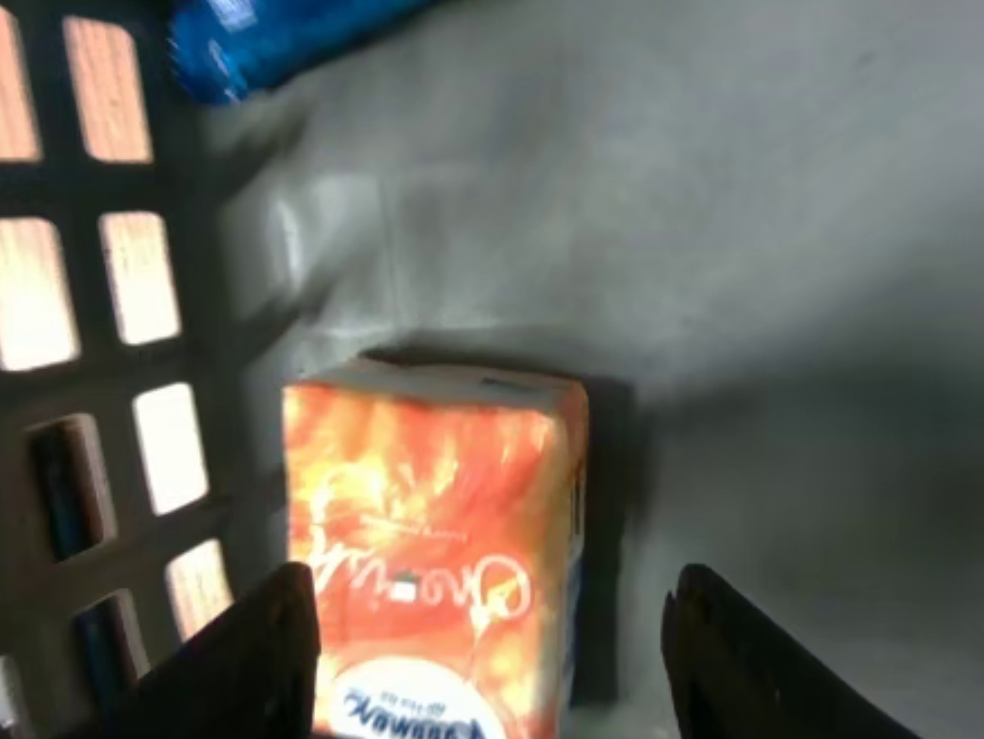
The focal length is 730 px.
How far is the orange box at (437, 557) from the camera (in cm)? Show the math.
True size ≈ 5.3 cm
Edge pixels: (291, 551), (578, 563)
Apparent size = √((578 - 291)² + (563 - 551)²) = 287 px
Depth = focal length · true size / apparent size = 730 · 5.3 / 287 = 13.5 cm
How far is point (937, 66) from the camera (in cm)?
10.9
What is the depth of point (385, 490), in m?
0.128
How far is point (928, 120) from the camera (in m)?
0.111
